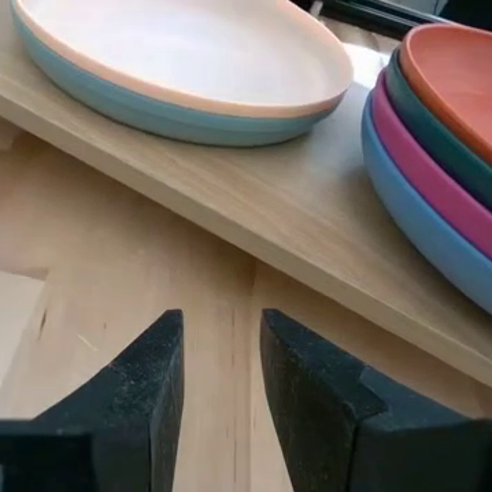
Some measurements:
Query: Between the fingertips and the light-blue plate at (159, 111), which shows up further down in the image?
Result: The fingertips.
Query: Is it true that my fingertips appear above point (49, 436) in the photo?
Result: Yes.
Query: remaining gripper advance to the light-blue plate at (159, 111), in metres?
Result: About 0.100 metres.
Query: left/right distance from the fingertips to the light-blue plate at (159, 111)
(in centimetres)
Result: 2.3 centimetres to the left.
